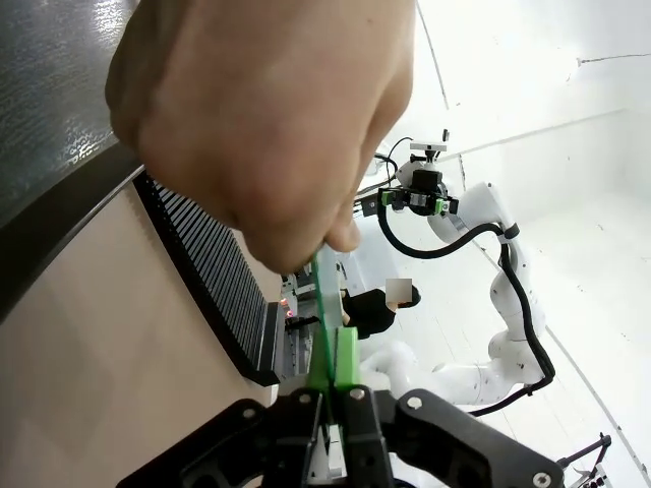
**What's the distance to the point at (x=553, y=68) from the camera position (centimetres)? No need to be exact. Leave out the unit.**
354

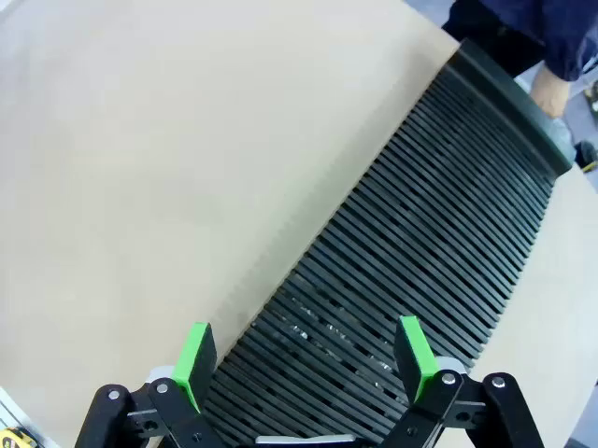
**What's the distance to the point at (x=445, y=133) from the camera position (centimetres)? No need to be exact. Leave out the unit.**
28

